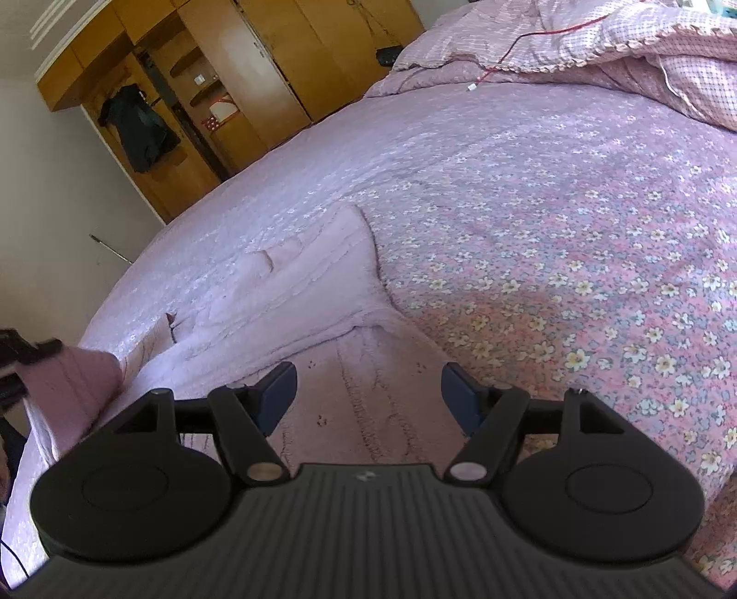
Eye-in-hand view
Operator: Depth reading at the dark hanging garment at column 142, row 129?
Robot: 239.1 cm
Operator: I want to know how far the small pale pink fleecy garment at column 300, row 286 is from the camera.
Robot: 32.3 cm
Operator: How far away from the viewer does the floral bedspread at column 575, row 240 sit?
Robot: 21.0 cm
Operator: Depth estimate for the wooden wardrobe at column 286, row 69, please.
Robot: 227.1 cm
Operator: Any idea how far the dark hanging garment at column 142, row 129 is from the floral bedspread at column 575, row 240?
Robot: 340.7 cm
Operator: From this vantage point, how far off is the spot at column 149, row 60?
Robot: 222.4 cm
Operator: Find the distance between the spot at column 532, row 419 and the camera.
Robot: 7.9 cm
